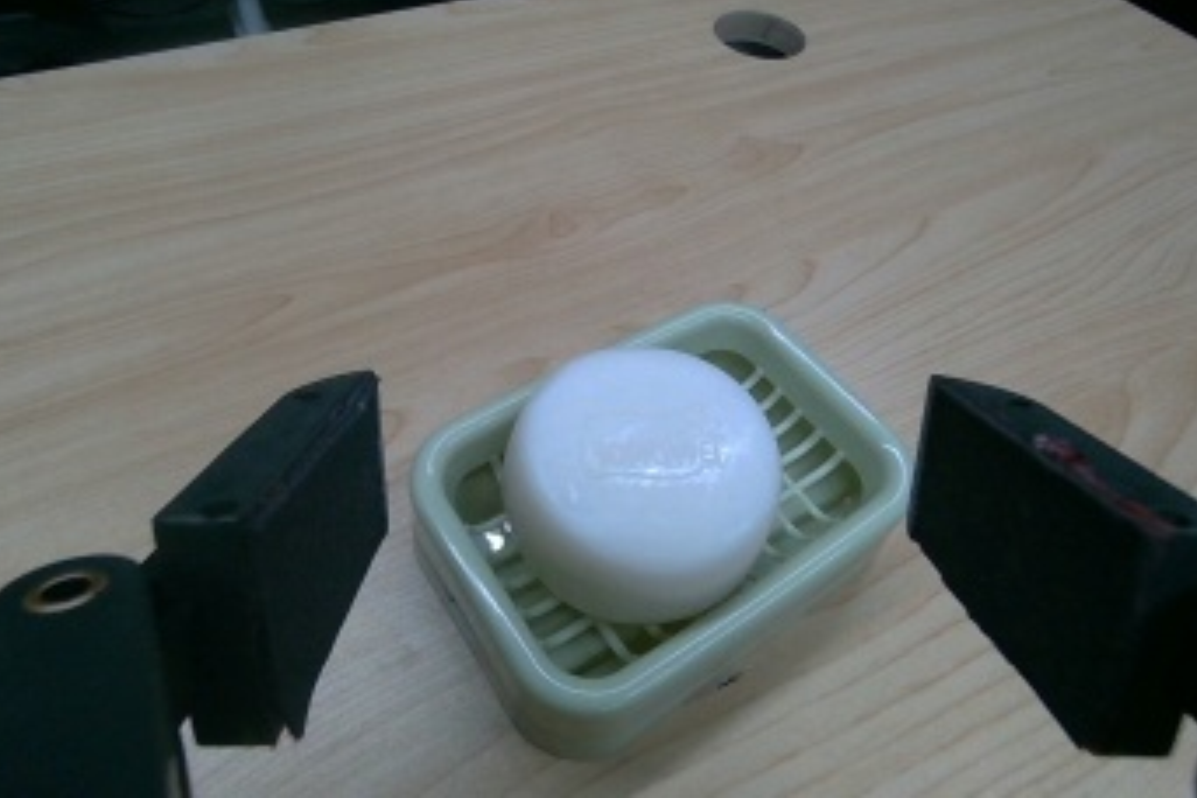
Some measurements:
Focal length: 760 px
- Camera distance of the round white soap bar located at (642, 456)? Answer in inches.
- Approx. 6.9 inches
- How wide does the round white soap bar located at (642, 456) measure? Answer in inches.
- Approx. 2.5 inches
